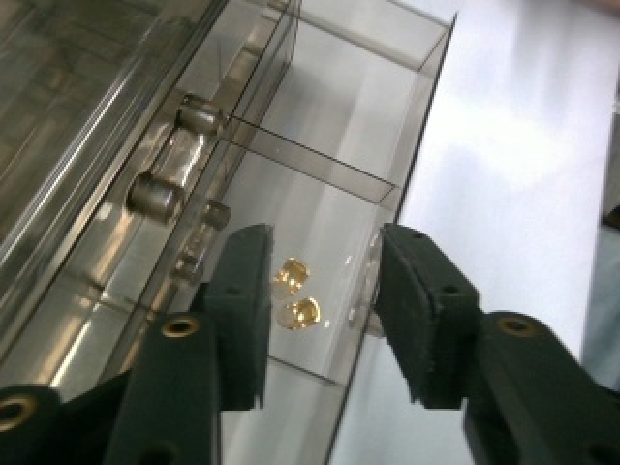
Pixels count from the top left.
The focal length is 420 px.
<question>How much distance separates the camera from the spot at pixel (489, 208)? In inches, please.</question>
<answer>8.5 inches or so.</answer>
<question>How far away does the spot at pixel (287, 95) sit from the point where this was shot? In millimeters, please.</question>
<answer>Maybe 212 millimeters.</answer>
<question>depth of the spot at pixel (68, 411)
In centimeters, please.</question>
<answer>5.8 centimeters from the camera.</answer>
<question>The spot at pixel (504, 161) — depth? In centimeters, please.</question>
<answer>It's about 22.8 centimeters away.</answer>
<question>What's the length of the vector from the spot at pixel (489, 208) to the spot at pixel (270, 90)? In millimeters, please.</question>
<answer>I get 124 millimeters.</answer>
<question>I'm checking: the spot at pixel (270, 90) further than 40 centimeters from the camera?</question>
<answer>no</answer>
